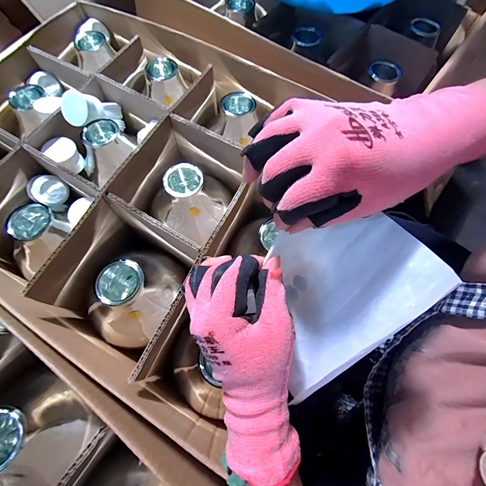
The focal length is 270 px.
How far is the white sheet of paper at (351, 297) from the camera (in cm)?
21.7
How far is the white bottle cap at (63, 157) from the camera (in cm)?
38.7
